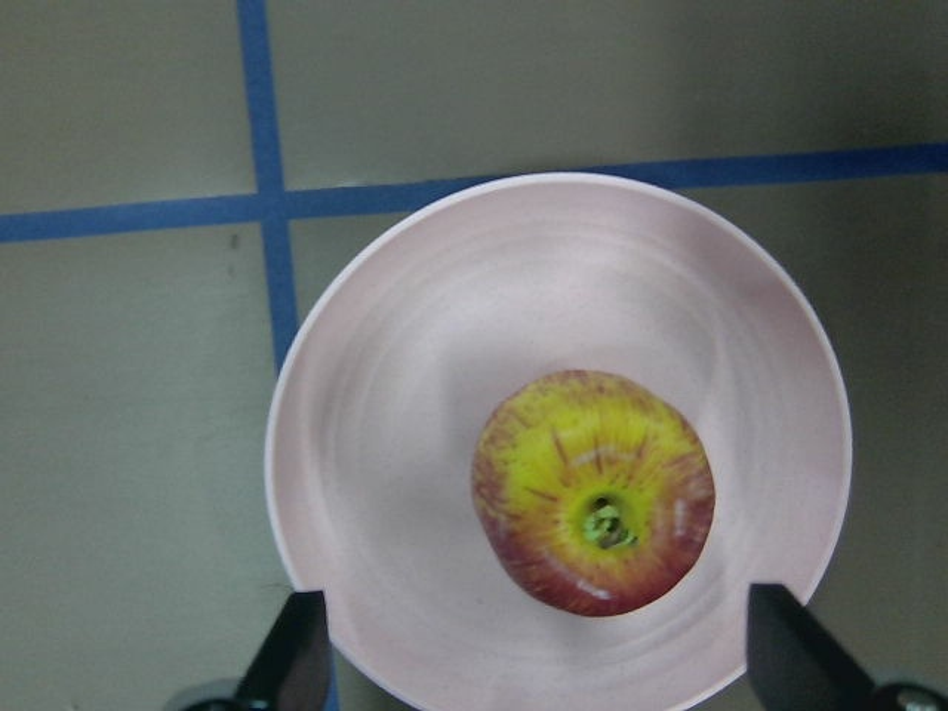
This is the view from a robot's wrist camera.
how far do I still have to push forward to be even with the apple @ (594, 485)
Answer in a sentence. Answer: Looking down the gripper's axis, the fingertips are behind the apple @ (594, 485) by 3 centimeters.
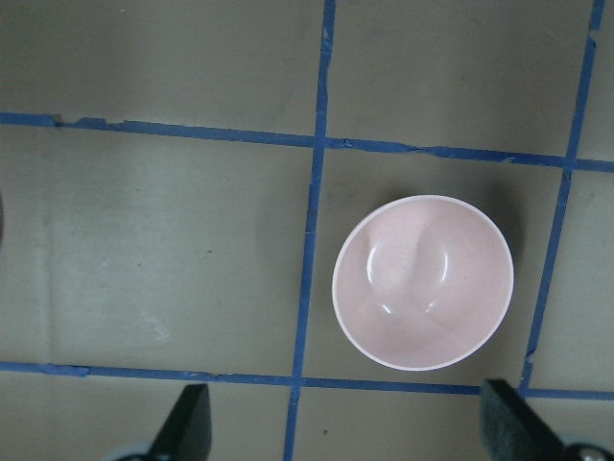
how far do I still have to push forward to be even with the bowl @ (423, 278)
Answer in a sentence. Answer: Looking down the gripper's axis, the fingertips are behind the bowl @ (423, 278) by 26 centimeters.
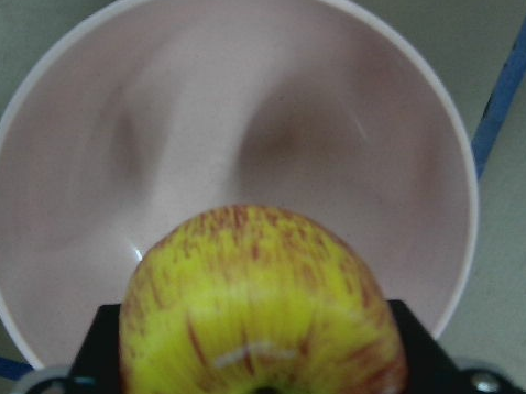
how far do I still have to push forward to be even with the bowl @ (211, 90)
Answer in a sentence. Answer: Looking down the gripper's axis, the fingertips are behind the bowl @ (211, 90) by 6 centimeters.
